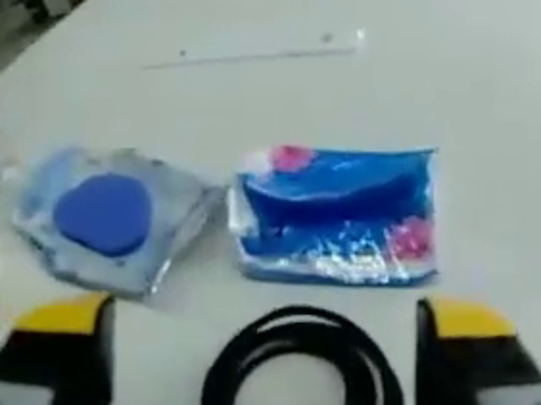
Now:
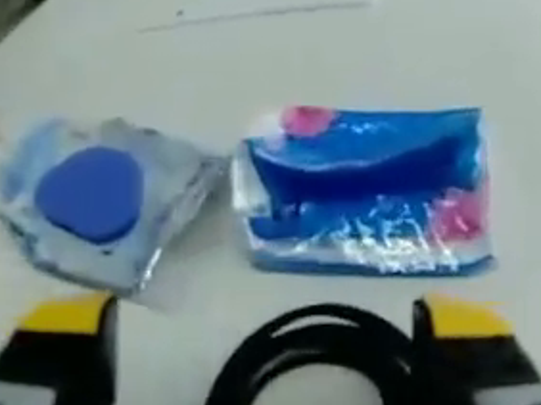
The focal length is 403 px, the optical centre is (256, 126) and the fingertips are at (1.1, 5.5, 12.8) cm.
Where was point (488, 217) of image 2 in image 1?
[434, 240]
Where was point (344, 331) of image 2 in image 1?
[316, 327]
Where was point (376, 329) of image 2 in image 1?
[342, 326]
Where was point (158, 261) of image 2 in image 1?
[167, 272]
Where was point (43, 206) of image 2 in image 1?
[59, 223]
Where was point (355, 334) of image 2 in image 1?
[326, 330]
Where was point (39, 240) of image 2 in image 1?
[57, 253]
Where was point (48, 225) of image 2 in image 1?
[65, 240]
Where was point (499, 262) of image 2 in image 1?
[443, 276]
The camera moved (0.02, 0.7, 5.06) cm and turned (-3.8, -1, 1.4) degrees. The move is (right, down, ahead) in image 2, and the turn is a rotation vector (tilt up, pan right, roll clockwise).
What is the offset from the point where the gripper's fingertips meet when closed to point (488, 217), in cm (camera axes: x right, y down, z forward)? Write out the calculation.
In image 1: (434, 240)
Lens distortion: too large to triangulate
Depth by eye ~ 18.3 cm
Right of the camera ~ 12.2 cm
Down from the camera ~ 4.8 cm
Offset = (right, down, depth) - fingertips = (12.2, 4.8, 18.3) - (1.1, 5.5, 12.8) = (11.1, -0.7, 5.5) cm
Between the fingers? no
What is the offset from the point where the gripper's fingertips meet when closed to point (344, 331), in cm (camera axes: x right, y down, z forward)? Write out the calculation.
In image 1: (316, 327)
Lens distortion: large, but it has little effect on this depth
With the camera's turn undone = (316, 327) rotated by (3.8, 1, -1.4) degrees = (326, 294)
Disparity in y = 294 - 331 = -37 px
Pixels from centre = 294 - 126 = 168 px
Depth = (focal length * move down - pixels from centre * move ahead) / disparity = (403 * 0.7 - 168 * 5.06) / (-37) = (282.1 - 850.08) / (-37) = -567.98 / (-37) = 15.4 cm
Right of the camera ~ 3.7 cm
Down from the camera ~ 8.8 cm
Offset = (right, down, depth) - fingertips = (3.7, 8.8, 15.4) - (1.1, 5.5, 12.8) = (2.6, 3.3, 2.6) cm
Between the fingers? no
